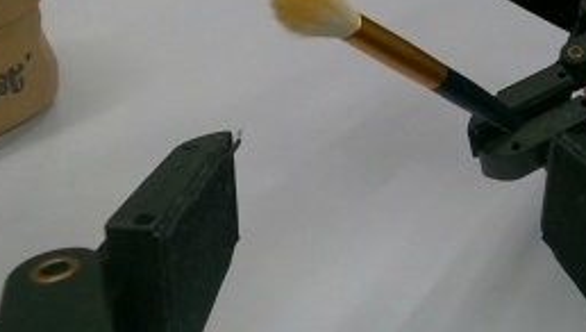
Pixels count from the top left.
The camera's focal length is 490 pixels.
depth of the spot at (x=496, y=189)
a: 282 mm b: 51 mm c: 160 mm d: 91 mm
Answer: a
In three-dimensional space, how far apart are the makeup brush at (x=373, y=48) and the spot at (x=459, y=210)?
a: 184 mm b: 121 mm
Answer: a
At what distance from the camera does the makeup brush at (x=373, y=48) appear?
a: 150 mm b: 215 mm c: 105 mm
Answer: c
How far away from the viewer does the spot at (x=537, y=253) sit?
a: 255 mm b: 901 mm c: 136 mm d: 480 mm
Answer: a
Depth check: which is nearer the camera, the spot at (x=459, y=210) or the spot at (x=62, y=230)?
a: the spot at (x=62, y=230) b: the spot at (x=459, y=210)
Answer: a
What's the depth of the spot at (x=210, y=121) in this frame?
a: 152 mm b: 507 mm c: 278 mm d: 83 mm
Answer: c
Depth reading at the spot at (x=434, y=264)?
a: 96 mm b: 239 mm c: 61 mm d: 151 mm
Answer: b
